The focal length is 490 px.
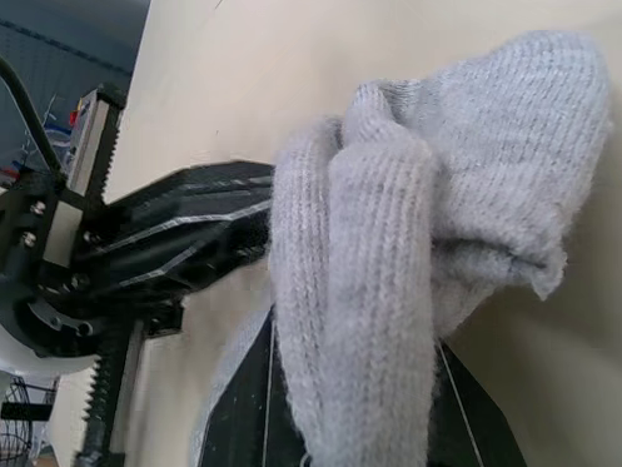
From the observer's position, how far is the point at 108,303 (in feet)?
0.451

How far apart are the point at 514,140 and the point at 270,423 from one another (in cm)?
5.1

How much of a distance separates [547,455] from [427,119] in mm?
64

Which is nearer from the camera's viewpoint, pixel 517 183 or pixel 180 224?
pixel 517 183

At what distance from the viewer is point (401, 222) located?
0.060m

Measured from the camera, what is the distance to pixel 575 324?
8.4 centimetres

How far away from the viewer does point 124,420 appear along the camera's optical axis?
13.8 centimetres

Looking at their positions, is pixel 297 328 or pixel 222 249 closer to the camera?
pixel 297 328

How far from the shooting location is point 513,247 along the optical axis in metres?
0.062

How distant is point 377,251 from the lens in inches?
2.31

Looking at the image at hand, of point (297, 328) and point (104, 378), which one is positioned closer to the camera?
point (297, 328)

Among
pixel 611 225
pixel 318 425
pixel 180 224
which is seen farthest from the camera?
pixel 180 224

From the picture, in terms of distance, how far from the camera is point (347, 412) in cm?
5.6

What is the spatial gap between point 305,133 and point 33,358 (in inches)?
4.98

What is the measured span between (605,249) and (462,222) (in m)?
0.034

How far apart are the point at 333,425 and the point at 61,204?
4.38 inches

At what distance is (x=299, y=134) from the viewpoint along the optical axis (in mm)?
84

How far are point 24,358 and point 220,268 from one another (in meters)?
0.075

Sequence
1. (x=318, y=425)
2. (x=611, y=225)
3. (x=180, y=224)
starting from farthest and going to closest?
(x=180, y=224) → (x=611, y=225) → (x=318, y=425)

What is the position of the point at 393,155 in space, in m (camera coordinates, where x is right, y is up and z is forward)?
(0.011, 0.010, 0.065)

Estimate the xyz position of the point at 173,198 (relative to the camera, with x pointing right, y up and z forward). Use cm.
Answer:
(-3.4, 0.9, 12.0)

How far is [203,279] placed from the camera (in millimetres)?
130

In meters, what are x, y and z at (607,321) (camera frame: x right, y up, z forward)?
(0.049, -0.014, 0.080)
